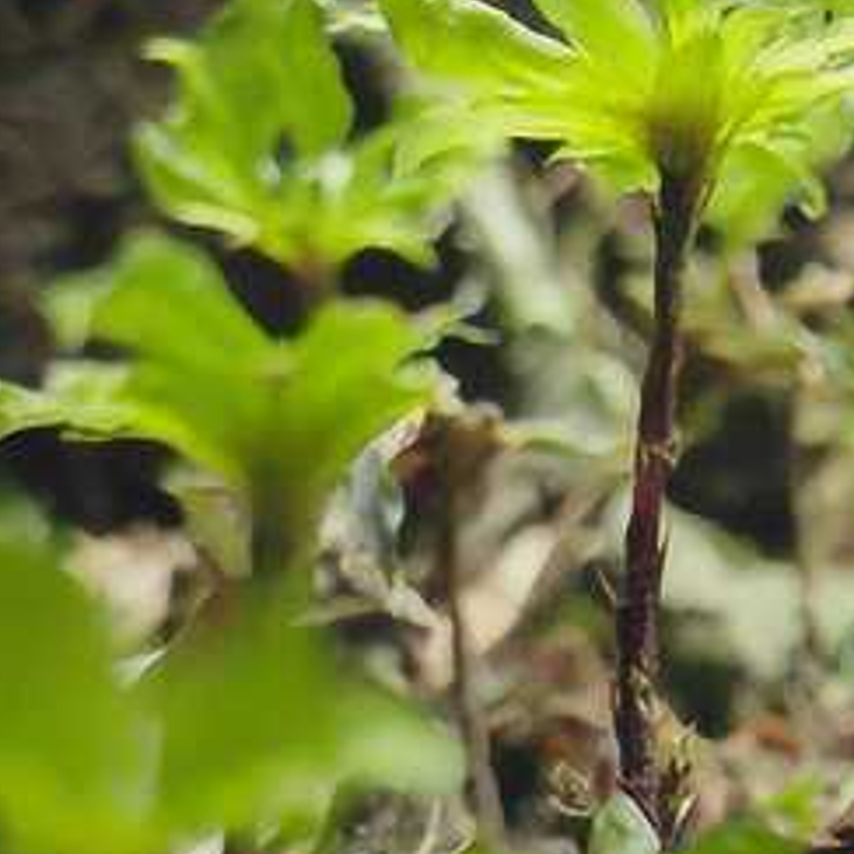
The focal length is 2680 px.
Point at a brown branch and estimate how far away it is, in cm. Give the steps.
Location: (649, 502)
Edge pixels: (663, 838), (677, 180)
Size in the image = sqrt((677 - 663)**2 + (838 - 180)**2) = 658 px
Real size ~ 2.2 cm
Distance from the camera = focal length * real size / size in the image = 2680 * 2.2 / 658 = 9.0 cm
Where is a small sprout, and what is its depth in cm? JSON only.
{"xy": [222, 383], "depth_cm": 7.6}
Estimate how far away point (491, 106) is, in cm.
8.6
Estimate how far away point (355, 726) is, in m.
0.064
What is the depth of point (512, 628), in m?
0.117
